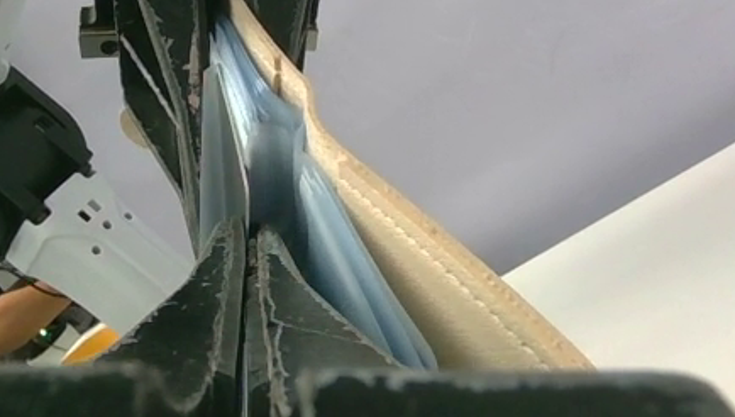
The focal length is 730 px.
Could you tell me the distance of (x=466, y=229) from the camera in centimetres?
76.3

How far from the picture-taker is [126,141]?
0.734 metres

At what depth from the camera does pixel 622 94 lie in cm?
69.4

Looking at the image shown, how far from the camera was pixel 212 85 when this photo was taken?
17.4 centimetres

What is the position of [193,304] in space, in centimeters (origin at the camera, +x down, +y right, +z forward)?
(1.3, -2.3, 9.7)

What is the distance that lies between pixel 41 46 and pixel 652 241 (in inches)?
23.11

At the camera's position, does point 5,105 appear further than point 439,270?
Yes

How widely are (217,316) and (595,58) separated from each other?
2.113 feet

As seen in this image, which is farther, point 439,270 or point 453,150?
point 453,150

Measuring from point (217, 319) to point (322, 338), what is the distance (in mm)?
14

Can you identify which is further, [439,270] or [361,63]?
[361,63]

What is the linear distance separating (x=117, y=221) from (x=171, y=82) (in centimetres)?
27.7

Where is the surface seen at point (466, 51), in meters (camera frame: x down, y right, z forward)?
(-0.144, 0.088, 0.683)

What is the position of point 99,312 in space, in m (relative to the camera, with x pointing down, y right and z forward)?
(0.063, -0.161, 0.426)

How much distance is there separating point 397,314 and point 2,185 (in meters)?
0.343

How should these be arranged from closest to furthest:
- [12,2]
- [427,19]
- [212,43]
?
[212,43] → [12,2] → [427,19]

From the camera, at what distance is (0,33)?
1.176 ft

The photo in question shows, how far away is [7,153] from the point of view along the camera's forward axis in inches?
15.66

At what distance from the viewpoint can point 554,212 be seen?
74.8cm

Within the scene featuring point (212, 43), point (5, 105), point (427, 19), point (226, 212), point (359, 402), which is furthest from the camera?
point (427, 19)

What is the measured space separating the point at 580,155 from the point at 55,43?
1.714ft

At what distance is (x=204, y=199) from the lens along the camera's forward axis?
0.584 ft

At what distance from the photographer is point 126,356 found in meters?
0.078
